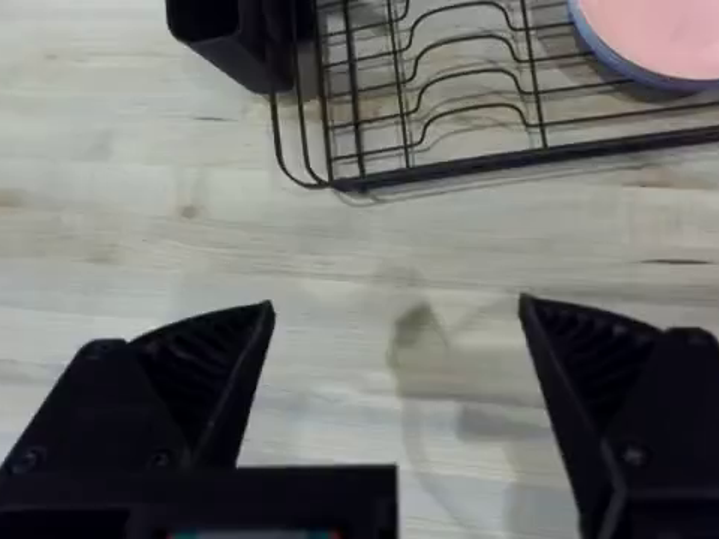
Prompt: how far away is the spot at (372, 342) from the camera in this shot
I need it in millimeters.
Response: Along the camera's viewing axis, the spot at (372, 342) is 454 mm out.

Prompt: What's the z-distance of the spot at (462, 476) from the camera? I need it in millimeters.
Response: The spot at (462, 476) is at a depth of 433 mm.

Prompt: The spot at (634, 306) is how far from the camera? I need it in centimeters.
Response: The camera sees the spot at (634, 306) at a depth of 41.9 cm.

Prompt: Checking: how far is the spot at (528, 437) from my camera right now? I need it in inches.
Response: The spot at (528, 437) lies at roughly 16.8 in from the camera.

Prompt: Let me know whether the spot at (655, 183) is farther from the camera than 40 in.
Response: no

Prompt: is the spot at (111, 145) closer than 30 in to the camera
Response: yes

